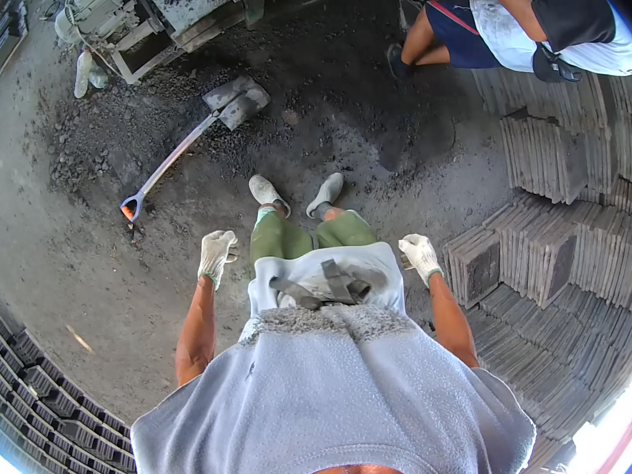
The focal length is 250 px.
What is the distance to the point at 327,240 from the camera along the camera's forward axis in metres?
0.66

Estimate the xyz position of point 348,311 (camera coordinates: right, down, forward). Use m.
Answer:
(0.044, 0.100, 0.328)

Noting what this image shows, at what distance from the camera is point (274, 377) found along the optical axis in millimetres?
202

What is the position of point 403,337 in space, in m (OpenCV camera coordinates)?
(0.100, 0.112, 0.256)

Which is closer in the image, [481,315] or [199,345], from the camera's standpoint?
[199,345]

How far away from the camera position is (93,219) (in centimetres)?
98.8

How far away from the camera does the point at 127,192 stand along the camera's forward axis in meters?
1.02

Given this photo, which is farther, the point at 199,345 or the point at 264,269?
the point at 264,269

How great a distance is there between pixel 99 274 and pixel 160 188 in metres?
0.68

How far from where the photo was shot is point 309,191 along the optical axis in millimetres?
1229

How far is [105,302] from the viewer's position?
1.13 metres

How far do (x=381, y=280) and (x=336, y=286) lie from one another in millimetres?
84

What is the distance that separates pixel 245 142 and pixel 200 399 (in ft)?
3.67

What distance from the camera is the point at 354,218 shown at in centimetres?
74.8

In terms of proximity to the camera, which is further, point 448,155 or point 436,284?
point 448,155

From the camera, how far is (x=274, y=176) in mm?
1175

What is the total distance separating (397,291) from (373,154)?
991 millimetres

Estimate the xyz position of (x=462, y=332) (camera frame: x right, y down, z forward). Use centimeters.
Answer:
(27.2, 17.2, 38.4)

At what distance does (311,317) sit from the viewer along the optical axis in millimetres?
292

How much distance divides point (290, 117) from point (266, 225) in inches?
27.42

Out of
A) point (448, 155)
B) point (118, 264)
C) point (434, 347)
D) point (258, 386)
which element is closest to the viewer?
point (258, 386)

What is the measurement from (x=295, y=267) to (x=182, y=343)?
0.27 metres

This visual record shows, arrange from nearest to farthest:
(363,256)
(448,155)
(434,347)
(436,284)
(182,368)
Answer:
(434,347)
(182,368)
(363,256)
(436,284)
(448,155)
